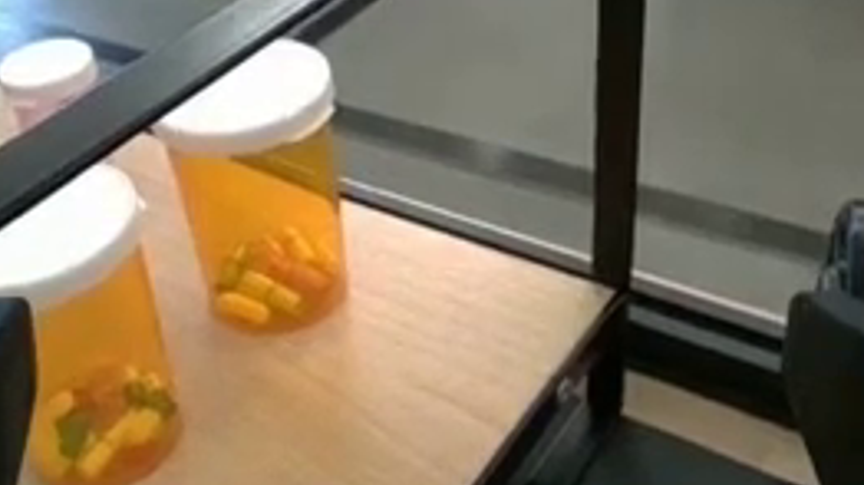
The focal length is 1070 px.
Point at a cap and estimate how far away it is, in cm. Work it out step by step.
Position in the image: (262, 107)
Edge pixels: (193, 153), (328, 63)
Size in the image = sqrt((328 - 193)^2 + (153 - 63)^2) = 162 px
True size: about 4.0 cm
Depth = focal length * true size / size in the image = 1070 * 4.0 / 162 = 26.4 cm
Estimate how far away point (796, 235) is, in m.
1.69
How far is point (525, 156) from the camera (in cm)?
194.6
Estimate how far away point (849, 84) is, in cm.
204.3
